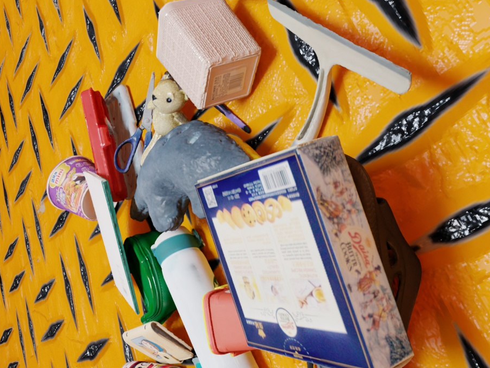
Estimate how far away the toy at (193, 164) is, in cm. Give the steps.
Opposite edges: (217, 126), (138, 220)
Real span: about 16.2 cm
Apparent span = sqrt((217 - 138)^2 + (220 - 126)^2) = 123 px
Focal length: about 500 px
Distance = focal length * real span / apparent span = 500 * 16.2 / 123 = 65.9 cm
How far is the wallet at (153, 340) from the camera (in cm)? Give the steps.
Opposite edges: (122, 335), (193, 354)
Real span: about 11.3 cm
Apparent span = sqrt((193 - 122)^2 + (354 - 335)^2) = 73 px
Distance = focal length * real span / apparent span = 500 * 11.3 / 73 = 77.4 cm
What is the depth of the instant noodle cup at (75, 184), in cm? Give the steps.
Opposite edges: (79, 155), (79, 216)
Real span: about 11.3 cm
Apparent span = 216 - 155 = 61 px
Distance = focal length * real span / apparent span = 500 * 11.3 / 61 = 92.6 cm
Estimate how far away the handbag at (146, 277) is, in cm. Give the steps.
Opposite edges: (141, 234), (160, 323)
Real span: about 14.1 cm
Apparent span = sqrt((160 - 141)^2 + (323 - 234)^2) = 91 px
Distance = focal length * real span / apparent span = 500 * 14.1 / 91 = 77.5 cm
